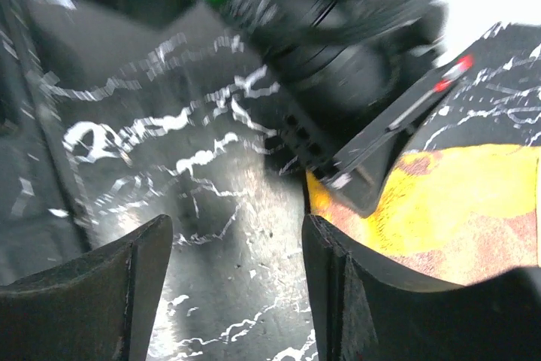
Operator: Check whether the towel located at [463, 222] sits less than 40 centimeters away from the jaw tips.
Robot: yes
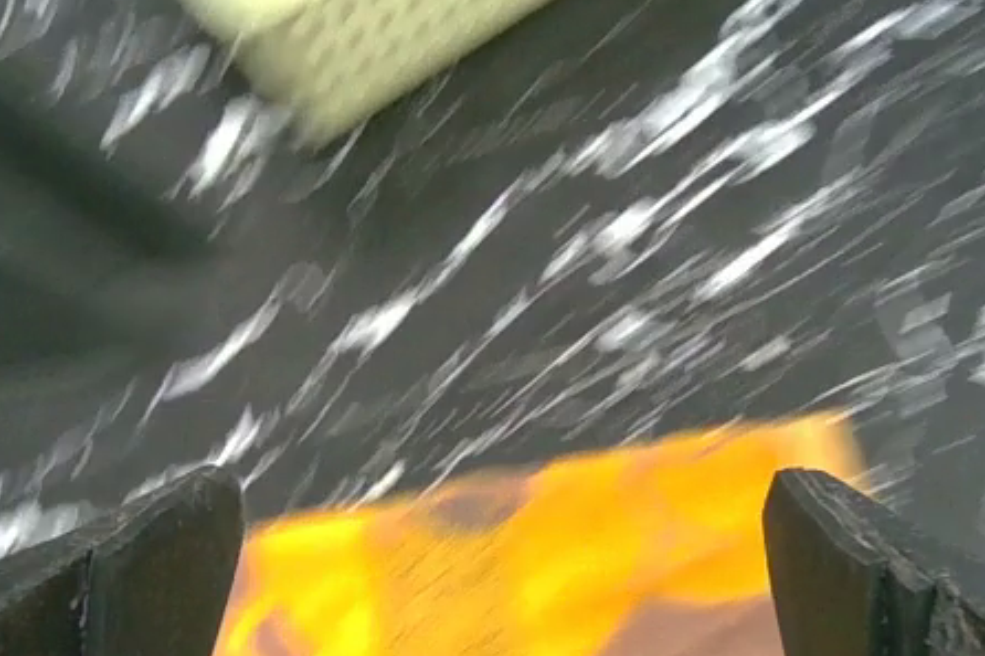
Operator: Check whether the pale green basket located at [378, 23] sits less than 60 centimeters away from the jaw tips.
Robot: yes
